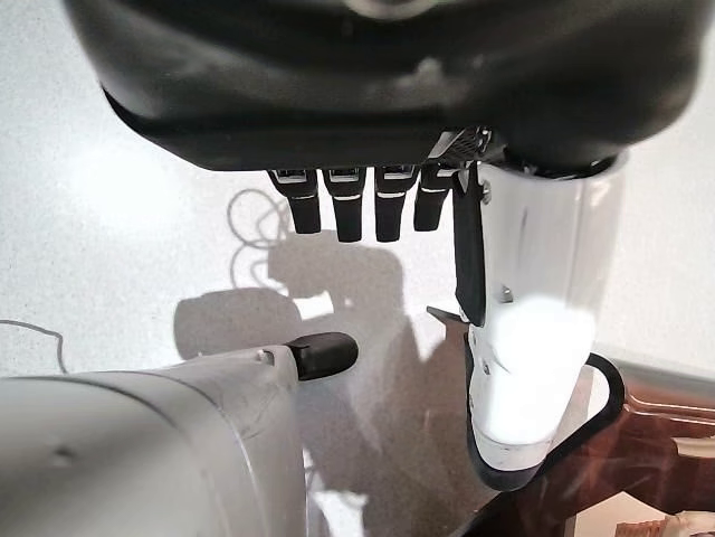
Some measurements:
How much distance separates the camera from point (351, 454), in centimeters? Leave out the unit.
56.4
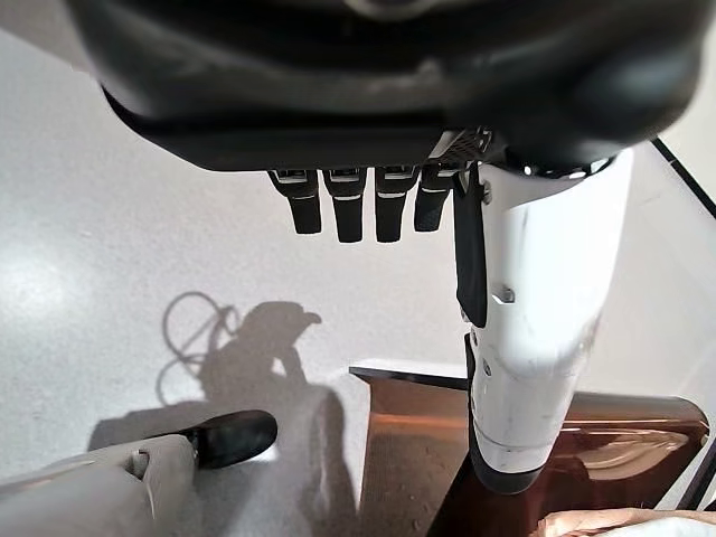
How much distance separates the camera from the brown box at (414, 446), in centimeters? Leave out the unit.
61.4
